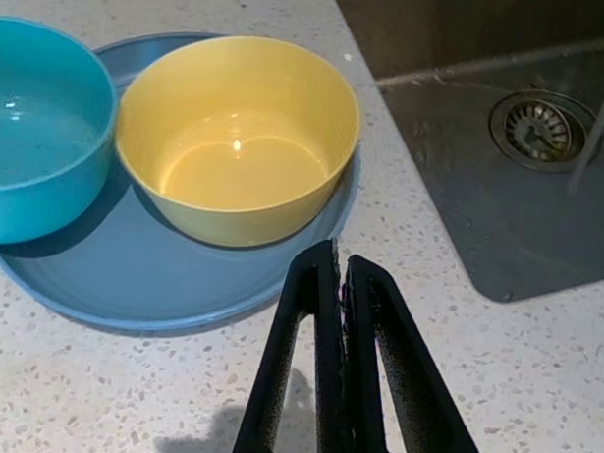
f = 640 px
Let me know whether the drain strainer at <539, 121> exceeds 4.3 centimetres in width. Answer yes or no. Yes
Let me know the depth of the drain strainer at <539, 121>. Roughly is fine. 66 centimetres
